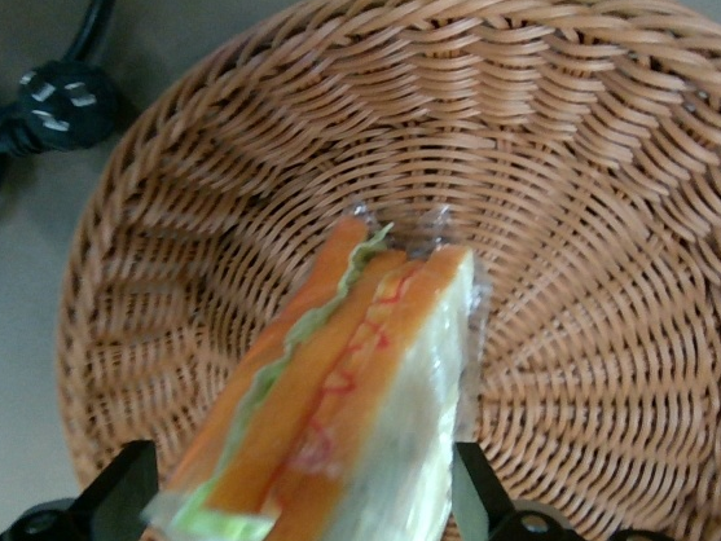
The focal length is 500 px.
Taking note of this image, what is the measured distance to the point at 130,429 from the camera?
0.214 meters

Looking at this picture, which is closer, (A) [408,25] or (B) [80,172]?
(A) [408,25]

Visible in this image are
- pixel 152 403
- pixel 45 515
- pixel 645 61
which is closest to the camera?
pixel 45 515

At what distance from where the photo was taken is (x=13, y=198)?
25.0cm

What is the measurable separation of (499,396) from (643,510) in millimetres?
75

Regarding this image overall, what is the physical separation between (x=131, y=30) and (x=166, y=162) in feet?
0.291

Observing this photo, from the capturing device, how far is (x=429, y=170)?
0.195 metres

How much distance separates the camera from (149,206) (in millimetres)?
187

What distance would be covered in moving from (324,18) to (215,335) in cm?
13.9

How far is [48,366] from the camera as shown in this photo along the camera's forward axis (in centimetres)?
26.4

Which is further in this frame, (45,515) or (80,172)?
(80,172)

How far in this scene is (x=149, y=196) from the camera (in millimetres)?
182

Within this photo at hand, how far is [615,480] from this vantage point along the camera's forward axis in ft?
0.650

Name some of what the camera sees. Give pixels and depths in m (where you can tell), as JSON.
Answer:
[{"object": "sandwich", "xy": [356, 399], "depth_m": 0.120}, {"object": "black cable", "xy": [7, 127]}, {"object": "basket weave", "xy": [188, 165], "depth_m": 0.182}]

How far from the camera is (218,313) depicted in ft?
0.734

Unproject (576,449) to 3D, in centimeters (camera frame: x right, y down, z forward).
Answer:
(8.5, 7.1, 19.7)

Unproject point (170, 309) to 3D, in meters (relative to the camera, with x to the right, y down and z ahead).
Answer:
(-0.084, 0.017, 0.218)

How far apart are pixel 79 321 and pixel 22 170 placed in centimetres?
10.7
